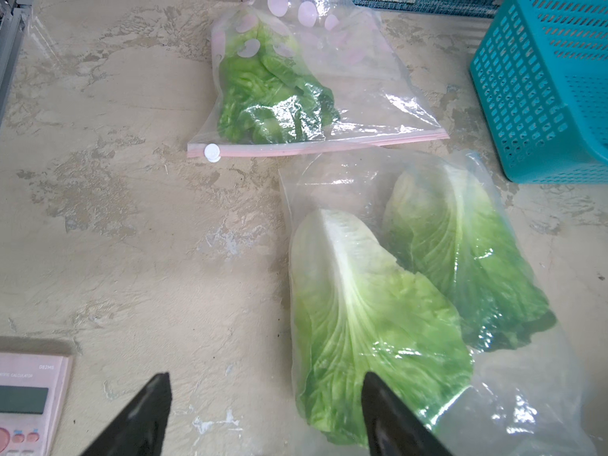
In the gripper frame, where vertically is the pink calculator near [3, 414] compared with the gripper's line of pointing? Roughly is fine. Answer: down 13 cm
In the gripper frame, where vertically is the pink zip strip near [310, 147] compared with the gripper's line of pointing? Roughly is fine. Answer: up 4 cm
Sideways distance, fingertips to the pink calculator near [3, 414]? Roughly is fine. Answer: left 21 cm
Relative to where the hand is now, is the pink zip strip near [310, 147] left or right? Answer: right
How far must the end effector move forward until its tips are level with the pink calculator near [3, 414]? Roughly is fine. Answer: 7 cm
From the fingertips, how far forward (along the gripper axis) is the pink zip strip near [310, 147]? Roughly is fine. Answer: 21 cm
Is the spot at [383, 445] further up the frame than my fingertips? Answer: no
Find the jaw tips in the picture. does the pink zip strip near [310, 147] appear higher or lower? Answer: higher
